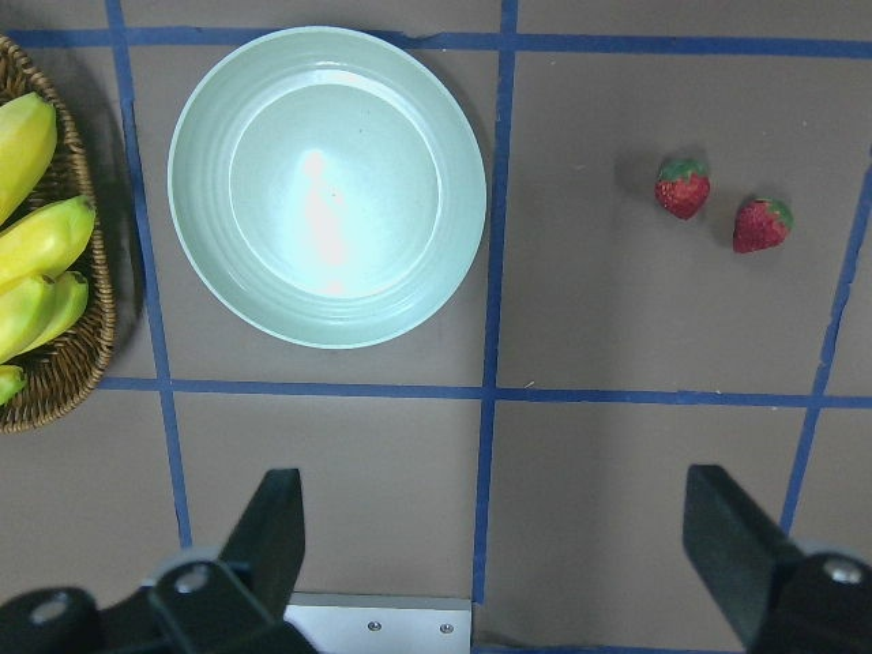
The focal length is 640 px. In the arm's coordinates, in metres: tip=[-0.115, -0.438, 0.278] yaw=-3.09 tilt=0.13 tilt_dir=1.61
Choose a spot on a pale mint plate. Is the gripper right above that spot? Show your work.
Pale mint plate: pixel (329, 196)
Spot straight below the gripper: (473, 250)
Offset right in the picture: about -0.093 m
Offset up in the picture: about 0.033 m
Picture right, in the arm's axes = (cos(yaw), sin(yaw)) = (cos(-3.09), sin(-3.09)) = (-0.999, -0.052)
Picture up, in the arm's axes = (-sin(yaw), cos(yaw)) = (0.052, -0.999)
Move = offset right * picture right + offset up * picture up = -0.093 * (-0.999, -0.052) + 0.033 * (0.052, -0.999) = (0.095, -0.028) m
Target = tip + move = (-0.115, -0.438) + (0.095, -0.028) = (-0.020, -0.466) m
Distance to move = sqrt(0.095^2 + (-0.028)^2) = 0.099 m
Lined up (within 0.02 m)? 0.099 >= 0.02, so no
